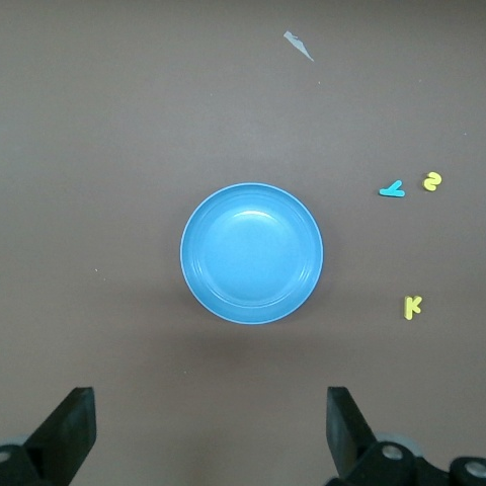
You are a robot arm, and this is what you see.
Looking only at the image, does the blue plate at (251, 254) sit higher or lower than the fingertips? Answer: higher
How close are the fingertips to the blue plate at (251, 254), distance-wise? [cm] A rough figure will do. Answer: 40 centimetres
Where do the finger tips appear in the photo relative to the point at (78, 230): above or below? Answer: below
